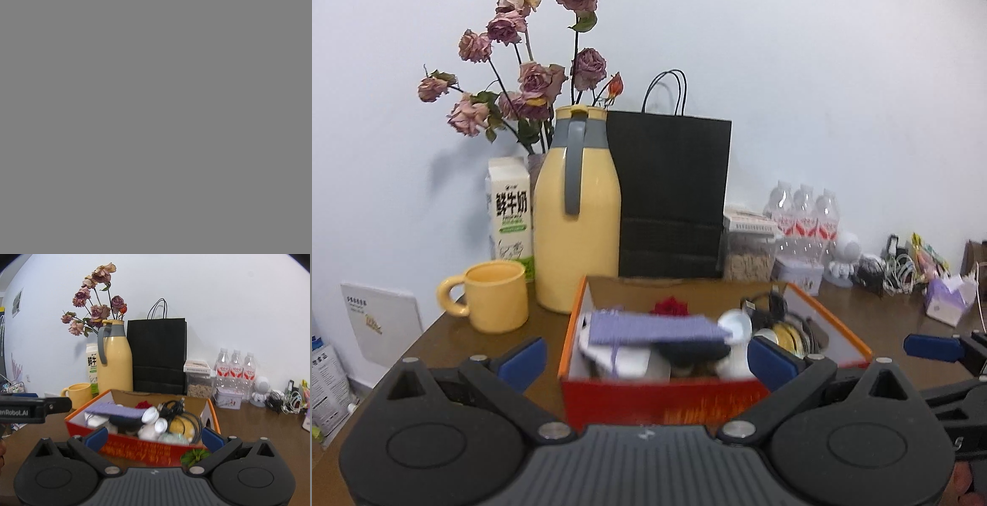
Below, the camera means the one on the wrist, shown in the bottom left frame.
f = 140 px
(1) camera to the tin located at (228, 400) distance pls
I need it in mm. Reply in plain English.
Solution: That's 504 mm.
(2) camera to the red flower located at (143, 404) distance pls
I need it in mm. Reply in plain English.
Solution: That's 446 mm.
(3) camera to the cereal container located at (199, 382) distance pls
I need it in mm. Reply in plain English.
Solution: That's 528 mm.
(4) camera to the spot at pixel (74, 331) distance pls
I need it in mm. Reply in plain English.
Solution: That's 502 mm.
